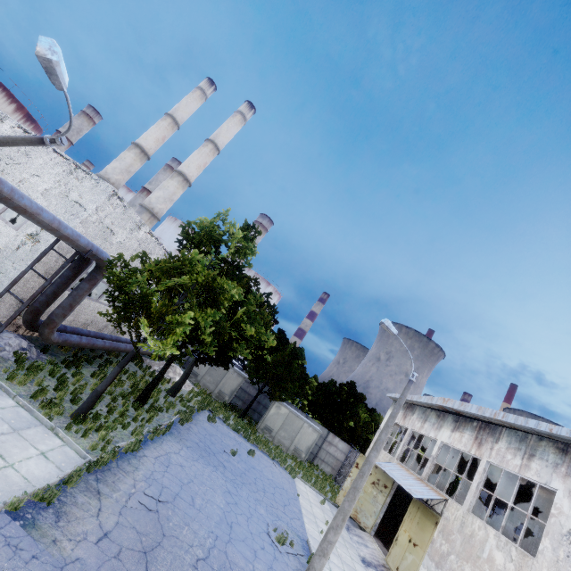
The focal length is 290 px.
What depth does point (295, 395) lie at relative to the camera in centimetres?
2870

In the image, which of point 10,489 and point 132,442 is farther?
point 132,442

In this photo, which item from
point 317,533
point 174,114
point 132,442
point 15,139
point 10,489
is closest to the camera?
point 10,489

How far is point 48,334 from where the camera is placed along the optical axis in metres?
12.2

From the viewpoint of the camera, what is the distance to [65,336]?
13.3 metres

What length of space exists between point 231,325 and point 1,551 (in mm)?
10776

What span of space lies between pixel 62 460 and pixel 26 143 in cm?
880

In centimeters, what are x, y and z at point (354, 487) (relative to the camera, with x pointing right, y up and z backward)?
(275, -805, -1138)

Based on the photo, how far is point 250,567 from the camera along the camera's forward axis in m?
9.25

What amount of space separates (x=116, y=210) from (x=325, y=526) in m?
21.0

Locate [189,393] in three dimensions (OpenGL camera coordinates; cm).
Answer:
(-799, -896, -2378)

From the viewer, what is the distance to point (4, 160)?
44.5ft

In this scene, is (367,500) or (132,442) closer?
(132,442)

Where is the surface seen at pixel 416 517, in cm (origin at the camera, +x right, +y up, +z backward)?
(759, -1344, -1658)

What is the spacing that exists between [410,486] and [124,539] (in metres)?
15.7

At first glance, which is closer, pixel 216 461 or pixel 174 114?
pixel 216 461

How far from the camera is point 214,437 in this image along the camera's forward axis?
59.7ft

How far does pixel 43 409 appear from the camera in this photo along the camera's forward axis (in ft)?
31.6

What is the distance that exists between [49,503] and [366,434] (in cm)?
3222

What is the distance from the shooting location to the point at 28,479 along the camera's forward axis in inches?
273

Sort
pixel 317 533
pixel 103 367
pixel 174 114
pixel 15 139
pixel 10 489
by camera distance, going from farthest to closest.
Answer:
pixel 174 114
pixel 103 367
pixel 317 533
pixel 15 139
pixel 10 489

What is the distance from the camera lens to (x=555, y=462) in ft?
38.4

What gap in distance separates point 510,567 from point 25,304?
2082 centimetres
